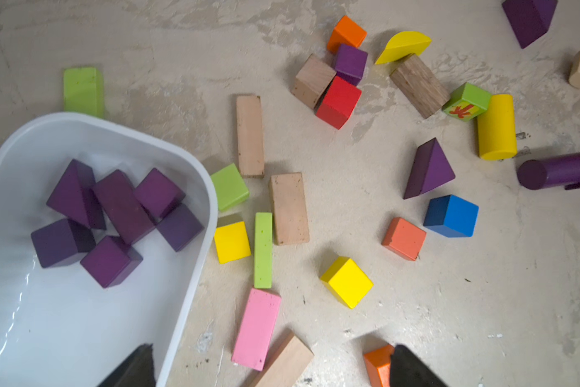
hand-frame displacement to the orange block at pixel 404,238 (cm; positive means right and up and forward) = +12.3, -6.1, +15.5
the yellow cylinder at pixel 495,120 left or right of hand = right
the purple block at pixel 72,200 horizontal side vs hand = left
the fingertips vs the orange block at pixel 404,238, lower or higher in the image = lower
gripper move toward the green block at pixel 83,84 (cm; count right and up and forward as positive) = -17.4, +6.0, +21.1
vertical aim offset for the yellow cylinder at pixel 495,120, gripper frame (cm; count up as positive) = +2.9
